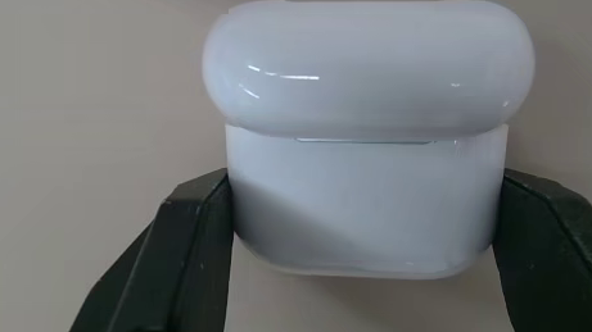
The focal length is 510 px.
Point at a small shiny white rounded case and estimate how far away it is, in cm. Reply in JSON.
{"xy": [366, 109], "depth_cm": 7.3}
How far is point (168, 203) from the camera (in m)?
0.079
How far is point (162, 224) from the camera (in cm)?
7.4
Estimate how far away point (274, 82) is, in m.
0.074
